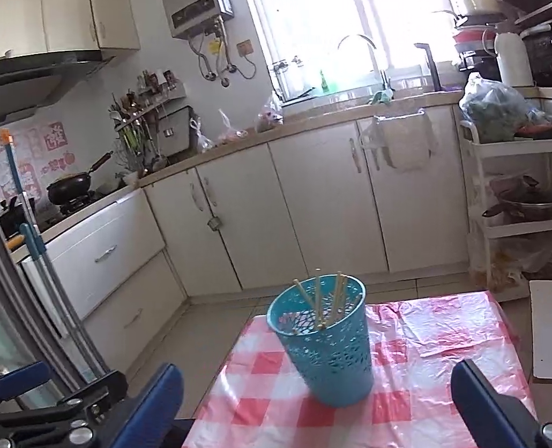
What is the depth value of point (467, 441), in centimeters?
around 28.0 cm
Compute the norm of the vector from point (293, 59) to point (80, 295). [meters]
around 1.593 m
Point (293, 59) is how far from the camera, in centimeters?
around 172.2 cm
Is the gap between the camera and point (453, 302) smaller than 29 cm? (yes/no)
no
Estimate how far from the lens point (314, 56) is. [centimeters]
around 169.5 cm
